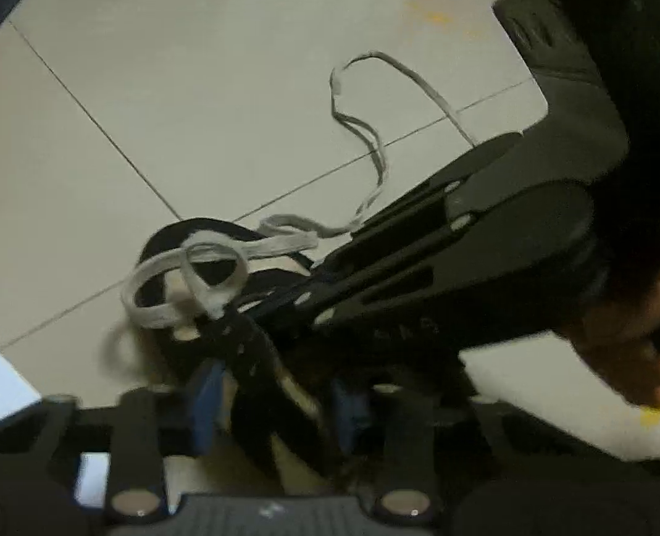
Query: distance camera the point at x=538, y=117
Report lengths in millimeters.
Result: 559 mm
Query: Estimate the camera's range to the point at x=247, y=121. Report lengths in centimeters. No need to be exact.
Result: 39 cm
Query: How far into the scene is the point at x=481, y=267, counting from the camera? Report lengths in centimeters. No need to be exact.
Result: 11 cm
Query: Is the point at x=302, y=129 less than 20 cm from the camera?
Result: No
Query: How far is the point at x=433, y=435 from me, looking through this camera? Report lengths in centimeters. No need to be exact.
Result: 9 cm
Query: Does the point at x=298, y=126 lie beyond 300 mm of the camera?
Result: Yes
